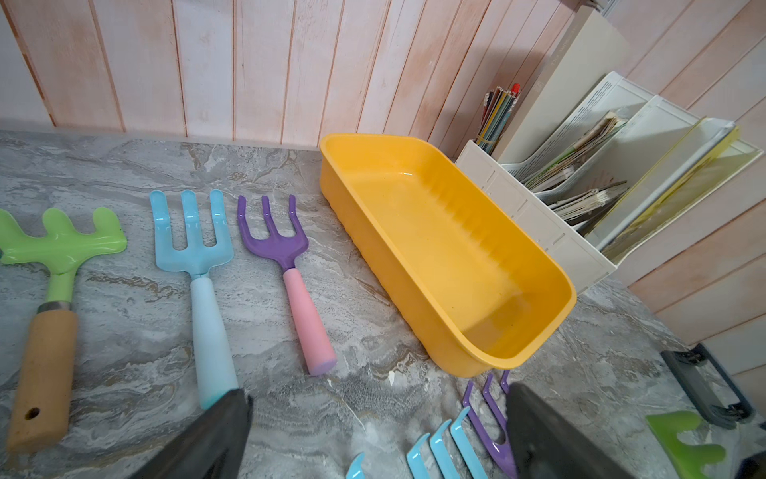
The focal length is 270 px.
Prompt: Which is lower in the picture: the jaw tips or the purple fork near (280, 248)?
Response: The jaw tips are lower in the picture.

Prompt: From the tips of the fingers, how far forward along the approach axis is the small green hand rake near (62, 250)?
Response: 13.2 cm or so.

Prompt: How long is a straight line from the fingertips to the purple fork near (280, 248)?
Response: Estimated at 24.2 cm.

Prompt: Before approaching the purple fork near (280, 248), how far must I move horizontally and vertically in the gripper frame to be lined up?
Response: Move 10.9 cm left and 5.3 cm down.

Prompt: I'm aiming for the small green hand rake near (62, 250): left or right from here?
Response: Left, judging by the image.

